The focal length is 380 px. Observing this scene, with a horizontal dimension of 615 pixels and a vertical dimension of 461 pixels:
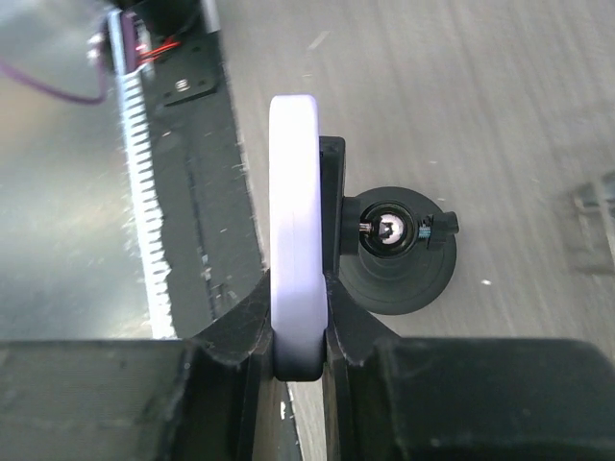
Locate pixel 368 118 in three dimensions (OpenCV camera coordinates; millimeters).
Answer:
(56, -105, 354)

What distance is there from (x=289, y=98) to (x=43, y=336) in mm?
445

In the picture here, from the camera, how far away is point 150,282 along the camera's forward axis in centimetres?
38.4

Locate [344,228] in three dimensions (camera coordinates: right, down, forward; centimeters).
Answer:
(1.5, -0.1, 16.2)

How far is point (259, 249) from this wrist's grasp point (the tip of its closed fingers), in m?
0.219

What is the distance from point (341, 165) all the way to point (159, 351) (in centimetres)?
13.2

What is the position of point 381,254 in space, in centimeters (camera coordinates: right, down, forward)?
(3.1, 1.0, 16.4)

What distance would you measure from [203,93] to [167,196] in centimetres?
11.3

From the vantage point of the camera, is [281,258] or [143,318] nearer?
[281,258]

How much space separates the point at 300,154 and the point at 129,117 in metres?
0.390

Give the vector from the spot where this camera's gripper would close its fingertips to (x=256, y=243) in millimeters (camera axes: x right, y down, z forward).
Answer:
(-48, -5, 215)

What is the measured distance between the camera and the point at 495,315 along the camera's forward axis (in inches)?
12.24

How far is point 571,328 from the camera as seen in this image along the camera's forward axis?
11.71 inches

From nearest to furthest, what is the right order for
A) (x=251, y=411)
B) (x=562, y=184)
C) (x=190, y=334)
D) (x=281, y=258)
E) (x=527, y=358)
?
(x=527, y=358) < (x=251, y=411) < (x=281, y=258) < (x=562, y=184) < (x=190, y=334)

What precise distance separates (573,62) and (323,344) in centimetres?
36.3

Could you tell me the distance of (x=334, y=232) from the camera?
0.154 m

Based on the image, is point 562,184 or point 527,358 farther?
point 562,184

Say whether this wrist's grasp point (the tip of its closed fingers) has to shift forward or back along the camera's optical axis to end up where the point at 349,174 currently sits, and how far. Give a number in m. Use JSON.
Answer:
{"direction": "forward", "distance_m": 0.203}

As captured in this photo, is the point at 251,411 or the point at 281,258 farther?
the point at 281,258

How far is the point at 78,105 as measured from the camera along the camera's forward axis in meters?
0.430

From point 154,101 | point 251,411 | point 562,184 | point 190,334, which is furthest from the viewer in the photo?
point 154,101

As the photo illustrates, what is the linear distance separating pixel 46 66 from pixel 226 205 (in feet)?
0.979

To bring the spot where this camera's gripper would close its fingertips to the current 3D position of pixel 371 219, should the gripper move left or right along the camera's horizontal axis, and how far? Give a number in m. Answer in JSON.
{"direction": "right", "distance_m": 0.030}

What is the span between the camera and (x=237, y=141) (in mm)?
381

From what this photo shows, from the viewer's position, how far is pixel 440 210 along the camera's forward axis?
12.86 inches

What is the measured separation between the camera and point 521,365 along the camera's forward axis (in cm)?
3.3

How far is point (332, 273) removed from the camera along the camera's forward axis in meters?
0.134
